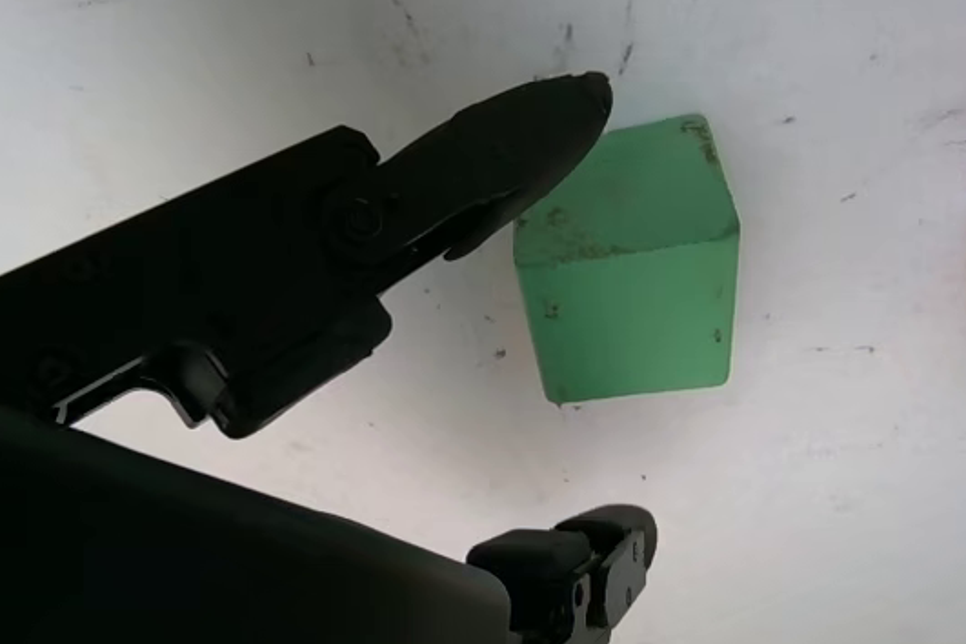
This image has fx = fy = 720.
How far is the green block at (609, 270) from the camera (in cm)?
14.7
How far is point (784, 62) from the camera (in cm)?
16.1
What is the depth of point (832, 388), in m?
0.249
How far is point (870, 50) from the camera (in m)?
0.158
